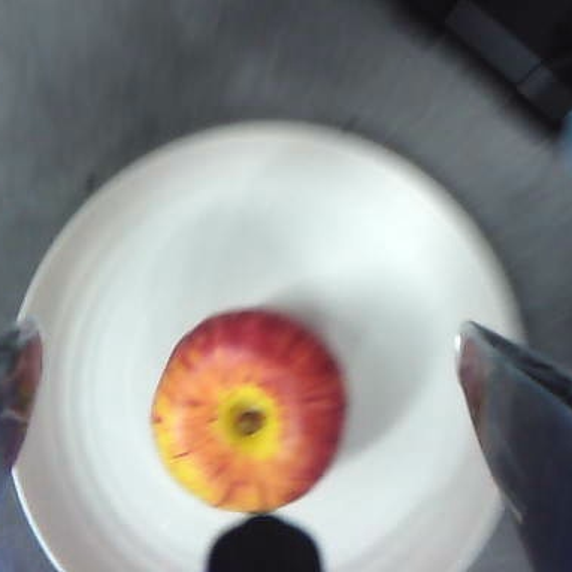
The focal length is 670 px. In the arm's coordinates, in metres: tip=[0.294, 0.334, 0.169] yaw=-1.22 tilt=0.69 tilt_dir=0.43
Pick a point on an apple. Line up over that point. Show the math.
Apple: at (250, 393)
Spot straight below the gripper: (267, 376)
Error right in the image ~ -0.005 m
Error up in the image ~ -0.005 m
Image right, in the arm's axes = (cos(yaw), sin(yaw)) = (cos(-1.22), sin(-1.22)) = (0.344, -0.939)
Image up, in the arm's axes = (-sin(yaw), cos(yaw)) = (0.939, 0.344)
Move = error right * image right + error up * image up = -0.005 * (0.344, -0.939) + (-0.005) * (0.939, 0.344) = (-0.006, 0.003) m
New position = tip + move = (0.294, 0.334) + (-0.006, 0.003) = (0.288, 0.337) m
Distance to move = sqrt((-0.006)**2 + 0.003**2) = 0.007 m
Lined up to begin with (within 0.02 m)? 0.007 < 0.02, so yes
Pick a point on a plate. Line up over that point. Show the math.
Plate: at (306, 221)
Spot straight below the gripper: (267, 376)
Error right in the image ~ 0.015 m
Error up in the image ~ 0.070 m
Image right, in the arm's axes = (cos(yaw), sin(yaw)) = (cos(-1.22), sin(-1.22)) = (0.344, -0.939)
Image up, in the arm's axes = (-sin(yaw), cos(yaw)) = (0.939, 0.344)
Move = error right * image right + error up * image up = 0.015 * (0.344, -0.939) + 0.070 * (0.939, 0.344) = (0.071, 0.010) m
New position = tip + move = (0.294, 0.334) + (0.071, 0.010) = (0.365, 0.344) m
Distance to move = sqrt(0.071**2 + 0.010**2) = 0.072 m
Lined up to begin with (within 0.02 m)? 0.072 >= 0.02, so no
